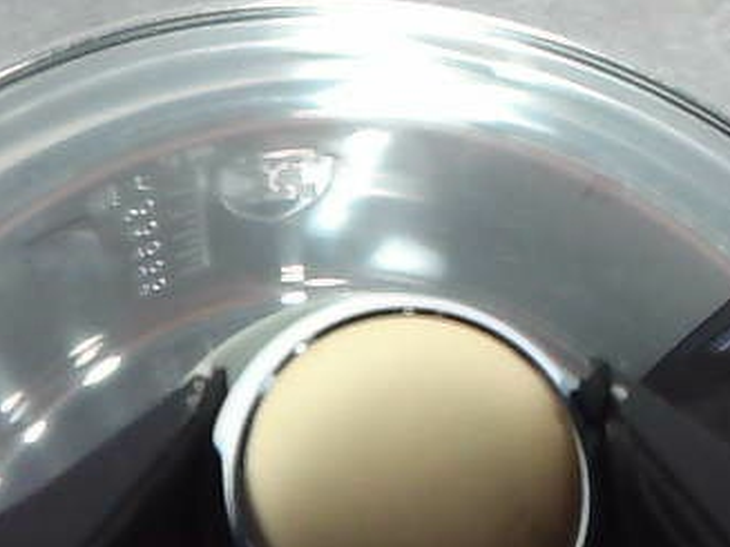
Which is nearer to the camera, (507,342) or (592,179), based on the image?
(507,342)

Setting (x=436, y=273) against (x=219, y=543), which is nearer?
(x=219, y=543)

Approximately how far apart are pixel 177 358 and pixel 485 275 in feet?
0.230

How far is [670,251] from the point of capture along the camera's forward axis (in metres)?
0.210

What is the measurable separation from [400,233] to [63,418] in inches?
3.19

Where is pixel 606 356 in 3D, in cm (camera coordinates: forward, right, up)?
(21.9, 5.2, -1.8)

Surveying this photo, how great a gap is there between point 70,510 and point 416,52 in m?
0.142

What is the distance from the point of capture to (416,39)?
0.213 metres

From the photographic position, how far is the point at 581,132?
212mm

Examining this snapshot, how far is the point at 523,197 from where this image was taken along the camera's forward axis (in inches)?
8.55

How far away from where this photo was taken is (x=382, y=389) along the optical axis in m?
0.117

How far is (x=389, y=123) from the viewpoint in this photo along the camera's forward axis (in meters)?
0.217

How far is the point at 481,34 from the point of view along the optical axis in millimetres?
213

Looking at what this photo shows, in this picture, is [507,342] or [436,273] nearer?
[507,342]

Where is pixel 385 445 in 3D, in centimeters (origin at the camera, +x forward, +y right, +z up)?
(11.4, 0.2, -1.9)

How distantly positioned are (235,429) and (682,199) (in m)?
0.127

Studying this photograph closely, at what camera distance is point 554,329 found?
8.73 inches

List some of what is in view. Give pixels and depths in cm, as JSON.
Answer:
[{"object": "seated lid", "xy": [347, 237], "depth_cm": 22.6}]
